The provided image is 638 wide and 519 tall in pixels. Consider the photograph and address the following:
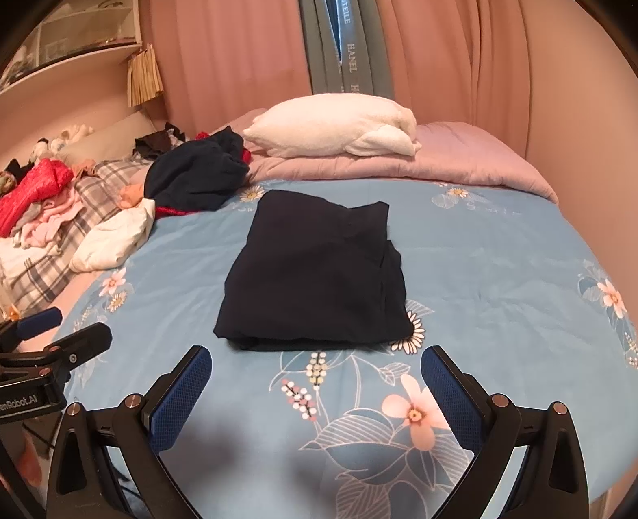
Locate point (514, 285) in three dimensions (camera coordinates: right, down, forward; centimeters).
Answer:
(28.0, 3.3, 28.0)

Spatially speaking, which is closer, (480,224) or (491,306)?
(491,306)

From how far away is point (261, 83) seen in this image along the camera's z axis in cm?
104.7

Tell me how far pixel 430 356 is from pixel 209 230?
0.54 meters

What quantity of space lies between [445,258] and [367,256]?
0.14 meters

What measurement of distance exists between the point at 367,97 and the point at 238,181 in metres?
0.44

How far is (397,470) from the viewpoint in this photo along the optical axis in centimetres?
15.4

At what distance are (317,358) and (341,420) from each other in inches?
3.04

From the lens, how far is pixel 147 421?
0.173ft

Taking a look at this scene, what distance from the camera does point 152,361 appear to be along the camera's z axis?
10.22 inches

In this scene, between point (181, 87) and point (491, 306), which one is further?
point (181, 87)

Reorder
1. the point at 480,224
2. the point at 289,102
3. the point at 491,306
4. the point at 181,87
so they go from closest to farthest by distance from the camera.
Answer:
1. the point at 491,306
2. the point at 480,224
3. the point at 289,102
4. the point at 181,87

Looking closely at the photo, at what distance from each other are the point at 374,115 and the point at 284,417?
0.68 meters

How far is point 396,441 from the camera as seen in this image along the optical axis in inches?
7.01

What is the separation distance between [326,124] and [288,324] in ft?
1.81

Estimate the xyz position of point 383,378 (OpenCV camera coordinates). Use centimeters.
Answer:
(6.7, 12.3, 23.4)

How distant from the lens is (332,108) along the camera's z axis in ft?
1.99

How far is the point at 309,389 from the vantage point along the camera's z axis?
235 mm

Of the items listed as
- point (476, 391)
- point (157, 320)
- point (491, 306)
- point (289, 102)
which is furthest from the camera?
point (289, 102)

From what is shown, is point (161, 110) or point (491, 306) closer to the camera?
point (491, 306)

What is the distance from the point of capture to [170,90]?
41.33 inches

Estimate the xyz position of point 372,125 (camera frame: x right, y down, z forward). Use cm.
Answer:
(14.0, -35.1, 58.3)

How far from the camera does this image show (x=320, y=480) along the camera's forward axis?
156 millimetres
